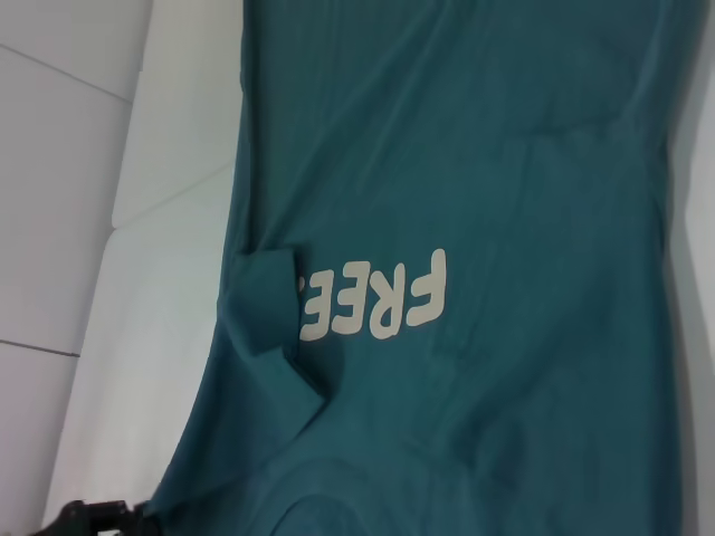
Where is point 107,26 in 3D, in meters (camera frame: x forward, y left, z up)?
(1.014, 0.380, 0.363)

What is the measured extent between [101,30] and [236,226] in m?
0.563

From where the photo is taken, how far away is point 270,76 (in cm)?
67.8

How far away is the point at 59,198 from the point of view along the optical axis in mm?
931

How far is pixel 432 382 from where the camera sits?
390 mm

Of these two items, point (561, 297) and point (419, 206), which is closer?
point (561, 297)

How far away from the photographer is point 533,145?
388 millimetres

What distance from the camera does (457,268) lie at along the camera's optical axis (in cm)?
40.6

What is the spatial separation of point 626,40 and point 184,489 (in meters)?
0.454

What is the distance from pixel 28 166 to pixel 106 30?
249mm

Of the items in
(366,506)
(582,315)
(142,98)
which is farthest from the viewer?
(142,98)

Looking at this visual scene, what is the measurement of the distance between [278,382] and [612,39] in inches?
12.29

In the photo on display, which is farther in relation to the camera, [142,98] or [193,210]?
[142,98]

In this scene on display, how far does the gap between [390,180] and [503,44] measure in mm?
117

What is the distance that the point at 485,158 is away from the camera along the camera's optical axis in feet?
1.364

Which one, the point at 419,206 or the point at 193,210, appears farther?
the point at 193,210

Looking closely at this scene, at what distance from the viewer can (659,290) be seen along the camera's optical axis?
1.001 feet

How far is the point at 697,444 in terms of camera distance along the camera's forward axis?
0.280 meters

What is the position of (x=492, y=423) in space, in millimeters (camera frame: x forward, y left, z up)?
(351, -66, -79)

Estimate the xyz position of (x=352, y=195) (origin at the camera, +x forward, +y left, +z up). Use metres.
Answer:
(0.513, 0.009, 0.057)

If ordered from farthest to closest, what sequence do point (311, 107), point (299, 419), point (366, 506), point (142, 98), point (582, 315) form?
point (142, 98), point (311, 107), point (299, 419), point (366, 506), point (582, 315)

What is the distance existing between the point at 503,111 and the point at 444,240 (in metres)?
0.087

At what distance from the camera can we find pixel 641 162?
330mm
